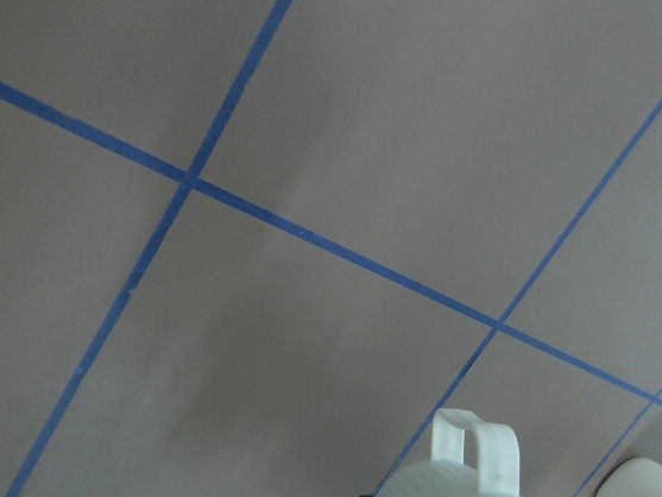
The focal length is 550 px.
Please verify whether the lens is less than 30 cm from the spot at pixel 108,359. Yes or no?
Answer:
No.
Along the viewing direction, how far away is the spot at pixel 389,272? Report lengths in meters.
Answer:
0.536 m from the camera.
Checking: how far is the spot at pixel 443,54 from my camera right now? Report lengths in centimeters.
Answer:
Its depth is about 45.7 cm.
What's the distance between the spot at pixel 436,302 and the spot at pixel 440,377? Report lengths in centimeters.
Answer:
Close to 10.7 cm.
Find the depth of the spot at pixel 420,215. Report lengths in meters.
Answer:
About 0.520 m from the camera.
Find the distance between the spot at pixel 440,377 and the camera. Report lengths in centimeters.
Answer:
63.4 cm, roughly.
